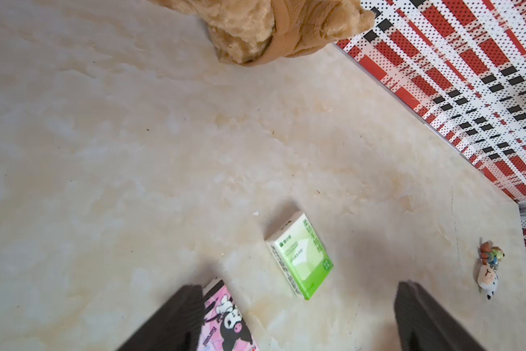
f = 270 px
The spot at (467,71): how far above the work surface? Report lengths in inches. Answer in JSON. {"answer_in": 4.6}
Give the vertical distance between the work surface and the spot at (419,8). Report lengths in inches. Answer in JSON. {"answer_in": 5.0}
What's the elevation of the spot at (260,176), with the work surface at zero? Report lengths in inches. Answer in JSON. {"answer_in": 0.0}
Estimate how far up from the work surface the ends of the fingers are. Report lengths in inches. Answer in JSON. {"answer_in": 8.0}
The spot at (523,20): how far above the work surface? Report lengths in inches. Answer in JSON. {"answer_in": 8.9}
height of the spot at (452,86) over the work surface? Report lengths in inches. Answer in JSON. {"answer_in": 3.0}
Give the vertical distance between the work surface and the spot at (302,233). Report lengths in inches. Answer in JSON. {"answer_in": 1.2}
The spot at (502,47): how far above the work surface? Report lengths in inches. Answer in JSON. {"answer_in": 7.3}
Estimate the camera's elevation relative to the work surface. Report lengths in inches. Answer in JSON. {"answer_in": 11.5}
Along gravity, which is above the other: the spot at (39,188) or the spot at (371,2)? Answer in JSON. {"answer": "spot at (371,2)"}
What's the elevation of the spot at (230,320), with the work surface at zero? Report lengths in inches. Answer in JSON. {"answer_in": 1.0}
